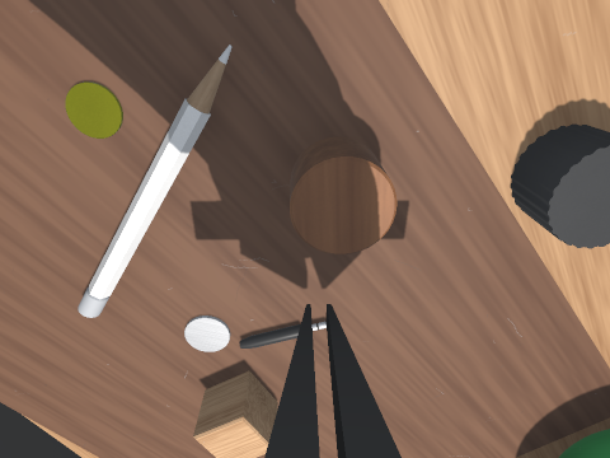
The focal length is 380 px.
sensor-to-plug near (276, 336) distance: 20 centimeters
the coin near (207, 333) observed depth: 20 centimeters
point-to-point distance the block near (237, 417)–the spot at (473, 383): 14 centimeters
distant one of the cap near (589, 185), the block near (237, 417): the block
